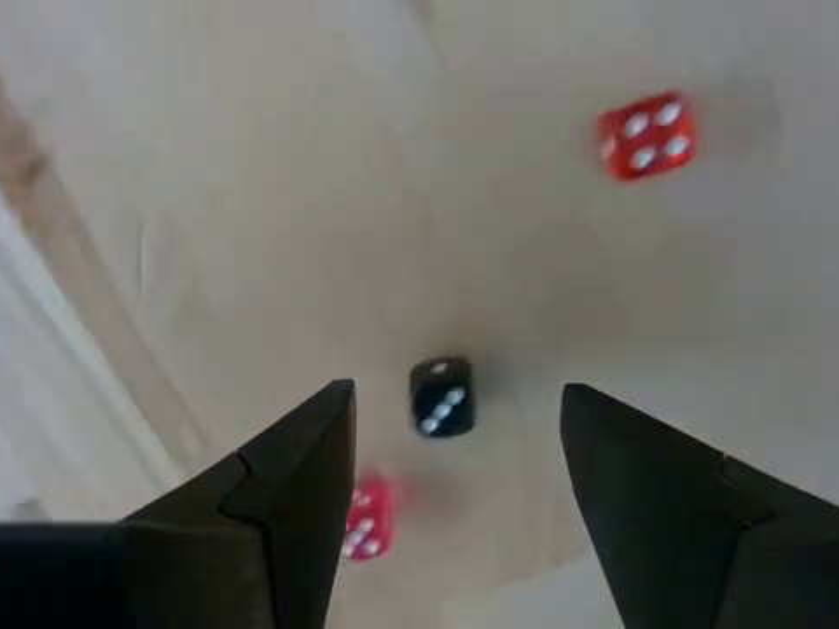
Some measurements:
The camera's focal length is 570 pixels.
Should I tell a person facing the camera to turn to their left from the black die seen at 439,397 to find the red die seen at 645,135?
yes

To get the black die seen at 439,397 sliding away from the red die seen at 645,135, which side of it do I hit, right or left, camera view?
right

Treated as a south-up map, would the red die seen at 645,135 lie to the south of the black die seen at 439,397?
yes

